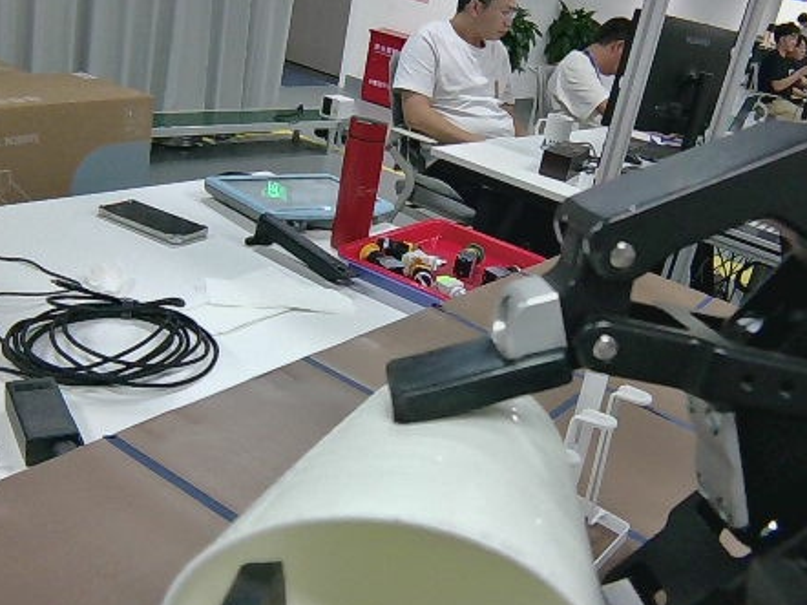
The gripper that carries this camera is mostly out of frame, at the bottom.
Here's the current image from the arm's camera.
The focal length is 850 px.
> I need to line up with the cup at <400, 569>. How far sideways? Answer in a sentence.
I need to move sideways to line up with the cup at <400, 569>, and the move is 1.0 inches to the left.
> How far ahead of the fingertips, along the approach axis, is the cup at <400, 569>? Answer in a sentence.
Along where the gripper points, the separation between its tips and the cup at <400, 569> is 0.8 inches.
